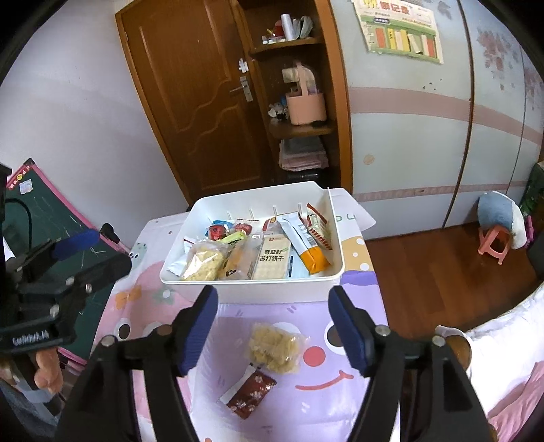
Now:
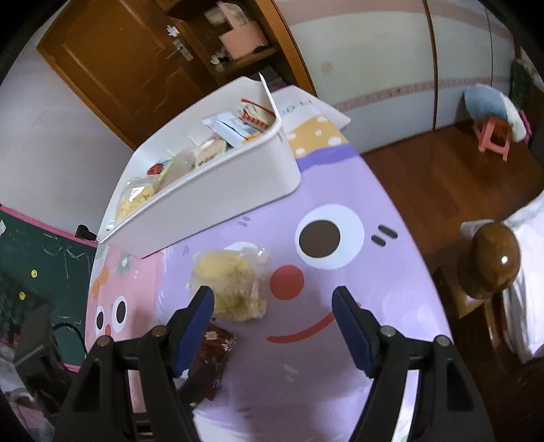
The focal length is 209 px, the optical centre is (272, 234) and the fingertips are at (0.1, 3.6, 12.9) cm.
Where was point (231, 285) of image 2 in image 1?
[278, 351]
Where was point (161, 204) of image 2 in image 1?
[237, 286]
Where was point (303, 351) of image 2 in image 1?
[316, 395]
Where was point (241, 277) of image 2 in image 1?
[288, 349]
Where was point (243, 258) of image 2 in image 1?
[295, 341]
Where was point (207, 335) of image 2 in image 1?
[256, 378]
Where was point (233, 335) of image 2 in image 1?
[274, 381]
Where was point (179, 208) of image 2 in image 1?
[252, 291]
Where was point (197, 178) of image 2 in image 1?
[275, 283]
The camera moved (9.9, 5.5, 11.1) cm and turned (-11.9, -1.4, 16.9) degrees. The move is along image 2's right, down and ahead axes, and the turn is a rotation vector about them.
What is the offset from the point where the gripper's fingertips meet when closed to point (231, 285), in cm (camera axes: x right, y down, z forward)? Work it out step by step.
In image 1: (278, 351)
Lens distortion: too large to triangulate
Estimated depth ≈ 17.3 cm
Right of the camera ≈ -3.6 cm
Down from the camera ≈ 4.4 cm
From the fingertips = (right, down, depth) - fingertips = (-3.6, 4.4, 17.3) - (0.1, 3.6, 12.9) = (-3.7, 0.8, 4.4) cm
Would the fingertips close on that exact spot? no
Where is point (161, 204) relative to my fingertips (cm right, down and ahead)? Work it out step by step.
In image 1: (237, 286)
Lens distortion: too large to triangulate
Estimated depth ≈ 20.1 cm
Right of the camera ≈ -12.0 cm
Down from the camera ≈ -3.3 cm
From the fingertips = (right, down, depth) - fingertips = (-12.0, -3.3, 20.1) - (0.1, 3.6, 12.9) = (-12.1, -6.9, 7.2) cm
Would the fingertips close on that exact spot? no
